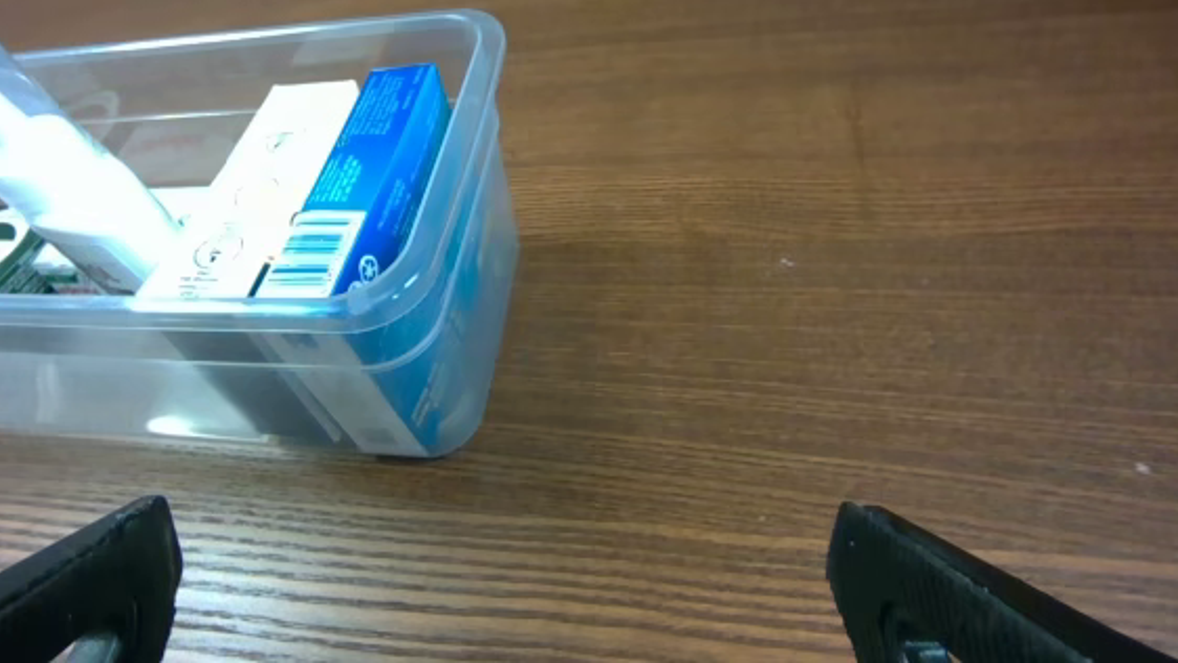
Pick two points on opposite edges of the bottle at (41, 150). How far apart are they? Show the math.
Actual size ≈ 3.0 cm
Opposite edges: (0, 197), (67, 122)
Apparent size = √((67 - 0)² + (197 - 122)²) = 101 px
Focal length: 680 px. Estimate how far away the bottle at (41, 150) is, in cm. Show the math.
Depth = focal length × actual size / apparent size = 680 × 3.0 / 101 = 20.2 cm
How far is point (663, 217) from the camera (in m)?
0.292
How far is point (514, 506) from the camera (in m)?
0.223
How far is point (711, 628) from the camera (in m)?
0.190
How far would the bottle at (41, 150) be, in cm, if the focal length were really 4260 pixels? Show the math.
Depth = focal length × actual size / apparent size = 4260 × 3.0 / 101 = 126.5 cm
